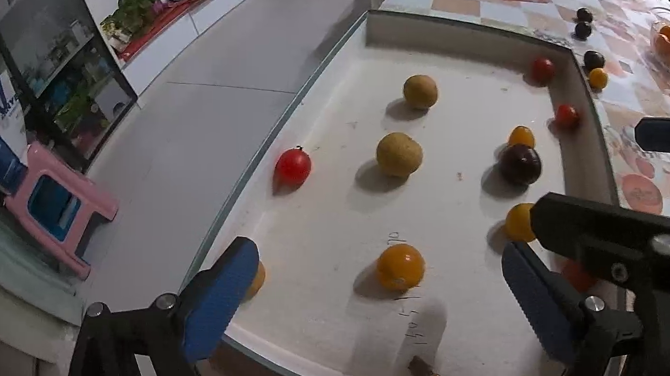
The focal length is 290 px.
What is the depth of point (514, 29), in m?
0.308
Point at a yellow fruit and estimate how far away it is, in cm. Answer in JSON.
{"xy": [519, 230], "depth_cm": 13.9}
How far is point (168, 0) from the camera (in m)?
1.287
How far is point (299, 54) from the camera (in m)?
1.299
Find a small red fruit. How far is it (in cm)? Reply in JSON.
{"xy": [295, 164], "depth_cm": 17.3}
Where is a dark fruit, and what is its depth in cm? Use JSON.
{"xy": [519, 162], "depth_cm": 15.8}
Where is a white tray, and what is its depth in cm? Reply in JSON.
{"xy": [321, 322], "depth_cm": 12.8}
